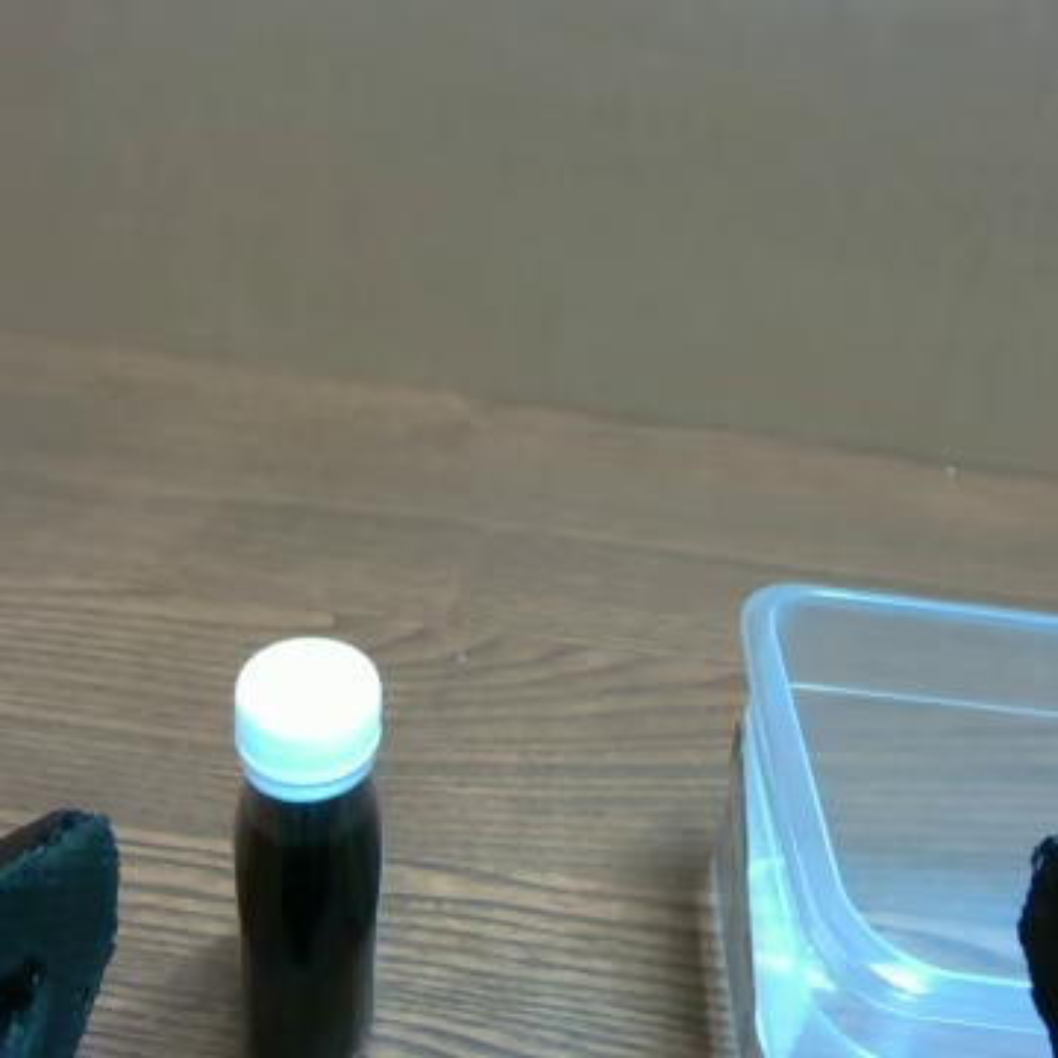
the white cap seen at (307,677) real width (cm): 2.8
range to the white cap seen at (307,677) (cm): 19.7
